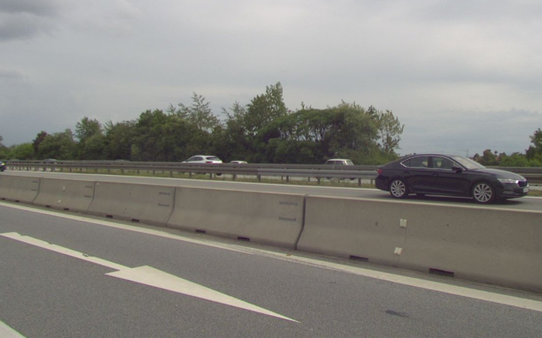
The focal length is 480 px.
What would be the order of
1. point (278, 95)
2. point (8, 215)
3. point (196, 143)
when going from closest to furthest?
point (8, 215) → point (278, 95) → point (196, 143)

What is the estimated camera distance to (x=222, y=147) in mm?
68385

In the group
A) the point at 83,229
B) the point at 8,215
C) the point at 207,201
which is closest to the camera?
the point at 207,201

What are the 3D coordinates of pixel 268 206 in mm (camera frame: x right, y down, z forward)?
(-36, 601, 8065)

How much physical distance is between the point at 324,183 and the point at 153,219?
27.7 ft

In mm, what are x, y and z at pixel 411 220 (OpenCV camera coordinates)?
(1829, 651, 6196)

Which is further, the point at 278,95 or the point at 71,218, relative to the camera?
the point at 278,95

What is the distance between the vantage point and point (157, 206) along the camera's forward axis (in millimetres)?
10371

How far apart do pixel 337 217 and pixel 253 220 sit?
175 centimetres

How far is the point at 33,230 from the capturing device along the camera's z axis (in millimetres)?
9865

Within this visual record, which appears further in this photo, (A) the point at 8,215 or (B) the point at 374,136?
(B) the point at 374,136

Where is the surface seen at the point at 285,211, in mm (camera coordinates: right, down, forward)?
(248, 658, 7762)

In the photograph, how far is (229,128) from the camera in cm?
7740

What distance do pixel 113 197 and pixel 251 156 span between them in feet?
171

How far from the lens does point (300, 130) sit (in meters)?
55.9

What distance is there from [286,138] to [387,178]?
156 ft

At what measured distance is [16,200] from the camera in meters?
15.5

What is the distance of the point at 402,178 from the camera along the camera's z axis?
15249mm

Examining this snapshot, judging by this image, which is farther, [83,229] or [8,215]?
[8,215]

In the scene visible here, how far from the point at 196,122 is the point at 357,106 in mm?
30089

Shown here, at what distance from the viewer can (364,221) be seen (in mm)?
6723

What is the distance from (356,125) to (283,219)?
158 ft

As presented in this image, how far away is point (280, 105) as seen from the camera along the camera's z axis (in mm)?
65822
